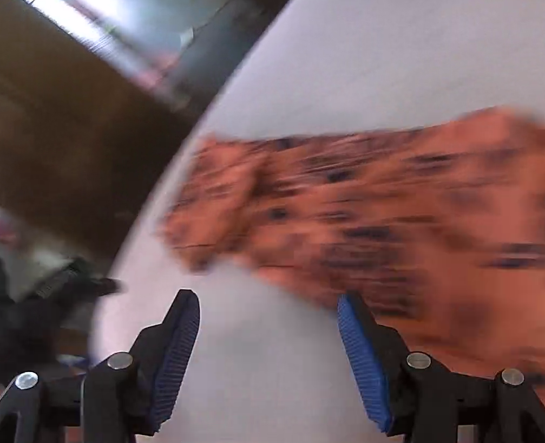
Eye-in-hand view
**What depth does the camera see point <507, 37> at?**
It's roughly 17.9 cm from the lens.

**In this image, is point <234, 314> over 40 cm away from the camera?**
no

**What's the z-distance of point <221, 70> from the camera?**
The depth is 76.1 cm.

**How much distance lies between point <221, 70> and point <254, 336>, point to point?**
My estimate is 71.7 cm.

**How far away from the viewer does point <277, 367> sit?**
I'd say 19.4 cm.

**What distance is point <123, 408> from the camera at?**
It's roughly 5.8 cm from the lens.

